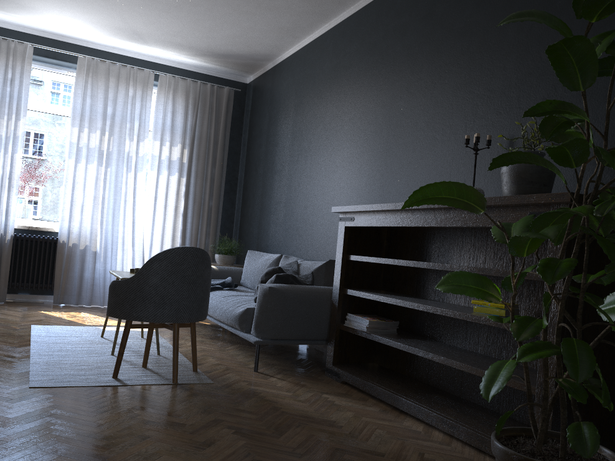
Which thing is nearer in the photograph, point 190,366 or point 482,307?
point 482,307

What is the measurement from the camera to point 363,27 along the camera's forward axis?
15.3 ft

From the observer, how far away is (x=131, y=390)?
9.84 feet

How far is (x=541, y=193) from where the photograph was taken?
8.24ft

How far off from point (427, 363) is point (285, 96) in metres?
3.62

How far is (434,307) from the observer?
9.53ft

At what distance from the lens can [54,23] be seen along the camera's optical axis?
19.2 ft

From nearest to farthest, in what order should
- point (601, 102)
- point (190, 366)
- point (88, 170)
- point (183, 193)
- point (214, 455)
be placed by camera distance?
point (214, 455), point (601, 102), point (190, 366), point (88, 170), point (183, 193)

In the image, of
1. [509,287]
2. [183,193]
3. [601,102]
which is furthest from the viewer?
[183,193]

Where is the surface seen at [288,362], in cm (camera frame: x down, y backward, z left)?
(99, -413, 14)

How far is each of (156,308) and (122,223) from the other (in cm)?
346

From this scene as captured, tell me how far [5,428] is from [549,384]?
2.23 metres

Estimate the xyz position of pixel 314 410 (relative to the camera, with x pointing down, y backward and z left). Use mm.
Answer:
(964, -2944, -35)

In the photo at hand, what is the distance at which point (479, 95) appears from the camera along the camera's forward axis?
3.33 m

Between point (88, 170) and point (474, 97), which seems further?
point (88, 170)

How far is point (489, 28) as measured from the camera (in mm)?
3312

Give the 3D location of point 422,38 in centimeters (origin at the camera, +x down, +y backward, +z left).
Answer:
(-135, -391, -81)

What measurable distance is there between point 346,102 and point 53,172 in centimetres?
368

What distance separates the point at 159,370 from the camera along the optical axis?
349cm

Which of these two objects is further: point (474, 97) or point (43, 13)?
point (43, 13)

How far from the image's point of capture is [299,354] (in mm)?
4457

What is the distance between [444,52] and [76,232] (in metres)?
4.45

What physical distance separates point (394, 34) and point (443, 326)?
226cm
